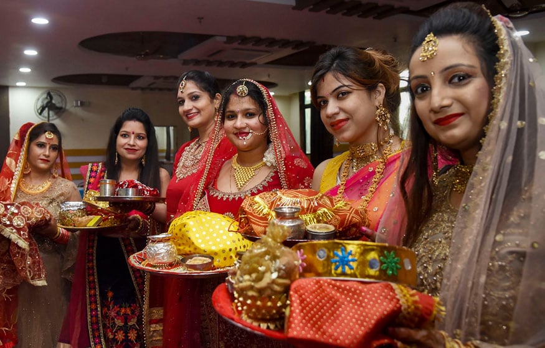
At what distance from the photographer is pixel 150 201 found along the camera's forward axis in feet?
9.50

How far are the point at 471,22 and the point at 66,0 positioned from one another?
18.0ft

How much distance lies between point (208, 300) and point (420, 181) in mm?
1406

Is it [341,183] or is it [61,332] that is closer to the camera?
[341,183]

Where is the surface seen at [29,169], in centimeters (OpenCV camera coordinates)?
(-184, -4, 363)

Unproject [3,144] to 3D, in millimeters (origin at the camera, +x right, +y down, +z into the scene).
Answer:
(-6312, -701, 11227)

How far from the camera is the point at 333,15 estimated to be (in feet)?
20.7

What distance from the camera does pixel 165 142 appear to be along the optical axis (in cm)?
1215

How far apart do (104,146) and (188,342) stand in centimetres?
1012

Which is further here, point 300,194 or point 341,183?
point 341,183

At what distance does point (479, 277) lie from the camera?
115cm

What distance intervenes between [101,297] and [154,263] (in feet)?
4.98

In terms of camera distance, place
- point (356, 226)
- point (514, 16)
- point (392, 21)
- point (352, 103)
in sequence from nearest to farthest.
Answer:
point (356, 226)
point (352, 103)
point (514, 16)
point (392, 21)

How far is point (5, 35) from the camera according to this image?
6934 millimetres

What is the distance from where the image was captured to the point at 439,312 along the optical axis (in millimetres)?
1080

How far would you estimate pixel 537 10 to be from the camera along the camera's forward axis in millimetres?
5453

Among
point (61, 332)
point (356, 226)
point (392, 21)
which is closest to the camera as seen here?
point (356, 226)

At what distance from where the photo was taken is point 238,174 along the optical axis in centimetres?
257

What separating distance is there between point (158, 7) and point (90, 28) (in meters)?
1.47

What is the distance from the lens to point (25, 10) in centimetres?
586

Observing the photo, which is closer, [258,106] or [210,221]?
[210,221]

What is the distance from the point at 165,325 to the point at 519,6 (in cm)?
482

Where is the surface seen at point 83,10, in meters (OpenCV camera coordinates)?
(-2.35, -2.03, 5.94)
